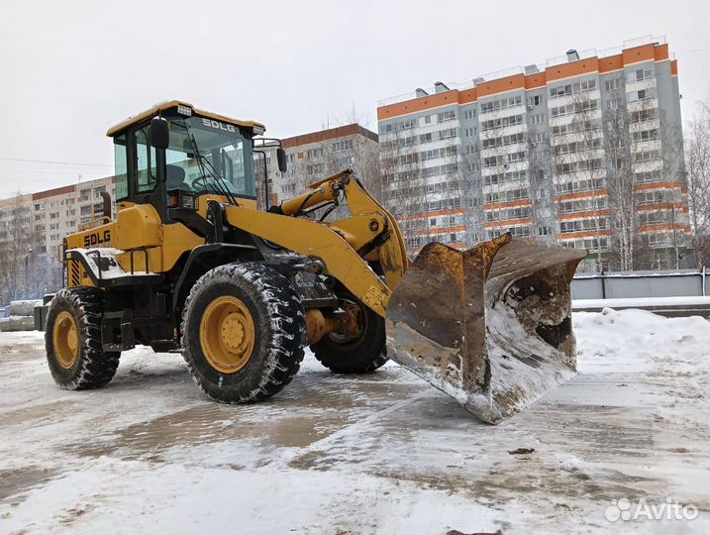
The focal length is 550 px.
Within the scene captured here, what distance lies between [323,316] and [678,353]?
13.7 ft

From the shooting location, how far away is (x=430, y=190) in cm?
3953

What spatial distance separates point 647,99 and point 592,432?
35.7 meters

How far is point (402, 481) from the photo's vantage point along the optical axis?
2852 millimetres

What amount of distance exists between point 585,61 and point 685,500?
176 feet

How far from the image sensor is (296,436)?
3842mm

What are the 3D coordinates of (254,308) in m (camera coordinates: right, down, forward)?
(-0.88, 0.36, 4.80)

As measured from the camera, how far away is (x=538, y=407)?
4.37 meters

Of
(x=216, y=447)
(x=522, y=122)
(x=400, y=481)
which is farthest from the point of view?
(x=522, y=122)

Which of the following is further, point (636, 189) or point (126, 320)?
point (636, 189)

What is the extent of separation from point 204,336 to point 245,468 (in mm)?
2216

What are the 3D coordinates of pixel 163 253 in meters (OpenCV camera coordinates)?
(-2.18, -0.16, 6.23)

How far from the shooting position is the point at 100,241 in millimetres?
7047

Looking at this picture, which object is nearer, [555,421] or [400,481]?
[400,481]

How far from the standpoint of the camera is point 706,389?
4.59 m

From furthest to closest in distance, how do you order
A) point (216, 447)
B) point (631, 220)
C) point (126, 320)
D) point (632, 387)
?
point (631, 220), point (126, 320), point (632, 387), point (216, 447)

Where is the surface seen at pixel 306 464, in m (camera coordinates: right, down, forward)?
(-0.28, 1.15, 3.20)

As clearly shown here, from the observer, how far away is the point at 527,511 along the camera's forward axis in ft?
7.86

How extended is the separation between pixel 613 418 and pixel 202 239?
4.30 metres

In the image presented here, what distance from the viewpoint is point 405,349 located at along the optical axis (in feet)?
13.0

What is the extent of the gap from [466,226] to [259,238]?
30921 millimetres

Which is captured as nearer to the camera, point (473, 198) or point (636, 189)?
point (636, 189)

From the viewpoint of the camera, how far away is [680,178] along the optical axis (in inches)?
1169
